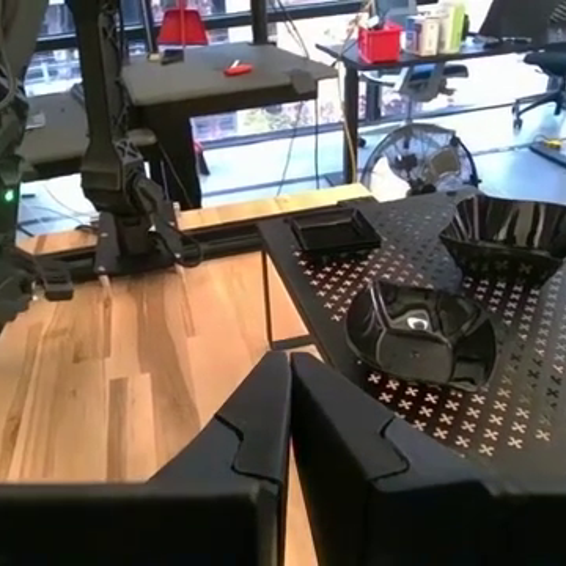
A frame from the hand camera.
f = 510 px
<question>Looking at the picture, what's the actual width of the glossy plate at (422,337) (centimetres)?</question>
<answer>Maybe 8.7 centimetres.</answer>
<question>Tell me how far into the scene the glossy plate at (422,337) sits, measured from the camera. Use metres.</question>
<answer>That's 0.301 metres.</answer>
